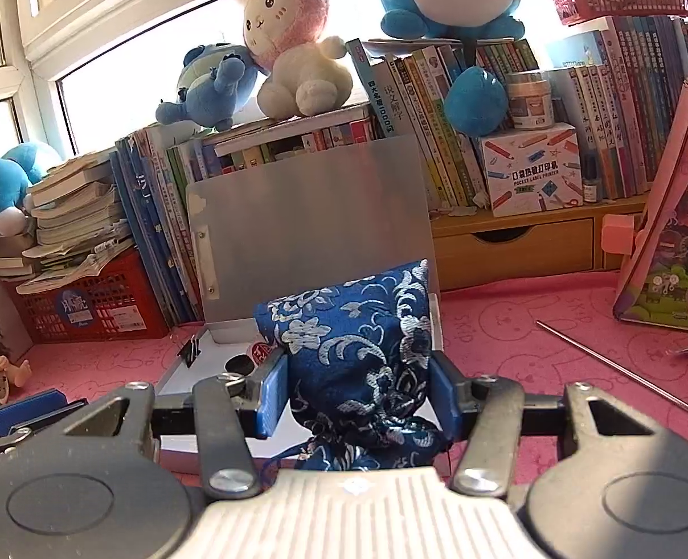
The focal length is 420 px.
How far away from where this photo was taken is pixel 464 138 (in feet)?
1.62

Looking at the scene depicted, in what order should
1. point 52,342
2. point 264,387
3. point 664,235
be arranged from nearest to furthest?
point 264,387 < point 664,235 < point 52,342

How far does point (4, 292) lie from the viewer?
2.076 ft

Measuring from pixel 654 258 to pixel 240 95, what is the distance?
0.56 m

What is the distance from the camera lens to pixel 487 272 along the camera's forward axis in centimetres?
49.4

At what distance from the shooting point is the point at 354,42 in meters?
0.45

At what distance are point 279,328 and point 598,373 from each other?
1.048 ft

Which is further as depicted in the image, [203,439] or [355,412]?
[355,412]

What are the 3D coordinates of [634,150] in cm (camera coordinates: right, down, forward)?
(35.7, -15.4, 41.4)

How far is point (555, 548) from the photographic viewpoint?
40 mm

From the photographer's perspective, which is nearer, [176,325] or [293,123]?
[293,123]

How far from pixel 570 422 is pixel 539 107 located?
0.45 meters

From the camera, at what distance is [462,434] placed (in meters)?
0.09

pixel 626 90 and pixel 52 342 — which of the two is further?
pixel 52 342

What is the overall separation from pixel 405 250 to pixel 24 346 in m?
0.74

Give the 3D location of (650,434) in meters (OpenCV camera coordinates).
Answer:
(0.057, 0.030, 0.061)

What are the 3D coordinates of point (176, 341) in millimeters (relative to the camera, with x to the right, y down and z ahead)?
(-241, 91, 575)

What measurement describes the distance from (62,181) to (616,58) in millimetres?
753

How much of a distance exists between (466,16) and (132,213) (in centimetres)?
51.2

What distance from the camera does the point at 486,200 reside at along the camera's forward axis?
19.89 inches

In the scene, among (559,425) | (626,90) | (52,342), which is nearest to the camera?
(559,425)

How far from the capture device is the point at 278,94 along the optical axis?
513 mm

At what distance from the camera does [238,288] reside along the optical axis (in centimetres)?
53.8
